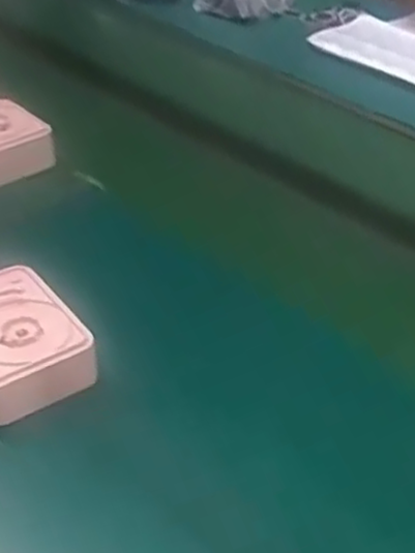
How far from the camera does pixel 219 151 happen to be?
0.936m

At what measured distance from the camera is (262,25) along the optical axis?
4.031ft

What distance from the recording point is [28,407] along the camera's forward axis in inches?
22.37

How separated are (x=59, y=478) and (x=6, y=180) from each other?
13.61 inches

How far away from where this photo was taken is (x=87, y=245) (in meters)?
0.804

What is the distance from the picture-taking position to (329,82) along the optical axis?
3.602 feet

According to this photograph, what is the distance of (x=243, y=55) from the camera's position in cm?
125.2

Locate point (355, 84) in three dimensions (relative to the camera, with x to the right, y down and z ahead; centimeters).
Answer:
(20.4, -26.0, 109.0)

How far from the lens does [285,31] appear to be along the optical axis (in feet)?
4.032

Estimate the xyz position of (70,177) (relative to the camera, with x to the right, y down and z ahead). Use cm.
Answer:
(-14.7, -10.4, 85.0)

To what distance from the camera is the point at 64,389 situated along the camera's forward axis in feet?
1.889

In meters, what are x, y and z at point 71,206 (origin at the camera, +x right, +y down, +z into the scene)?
(-0.142, -0.071, 0.822)

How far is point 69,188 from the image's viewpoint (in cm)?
83.3
